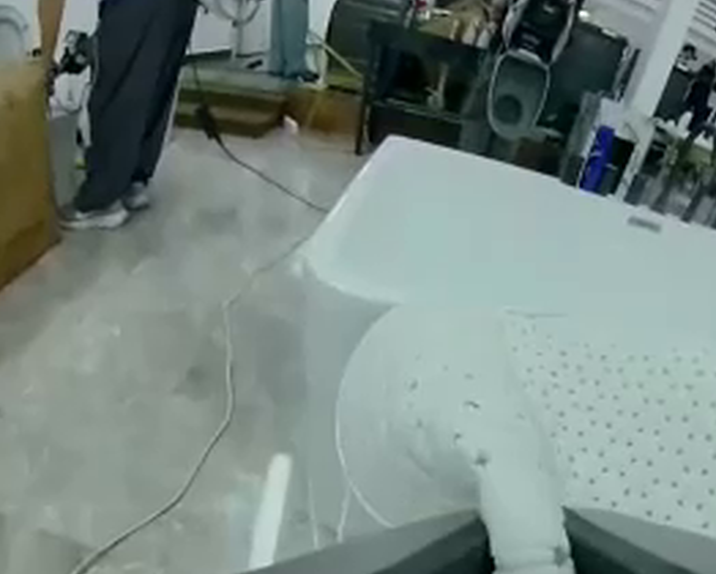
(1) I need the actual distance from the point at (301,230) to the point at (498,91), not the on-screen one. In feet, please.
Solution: 4.1 ft
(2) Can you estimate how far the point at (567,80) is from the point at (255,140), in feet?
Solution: 7.8 ft
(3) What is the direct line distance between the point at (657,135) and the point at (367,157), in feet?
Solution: 7.5 ft
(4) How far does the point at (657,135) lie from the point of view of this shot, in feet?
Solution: 8.5 ft
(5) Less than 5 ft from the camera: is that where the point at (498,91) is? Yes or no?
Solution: no
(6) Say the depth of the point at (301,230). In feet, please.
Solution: 6.0 ft
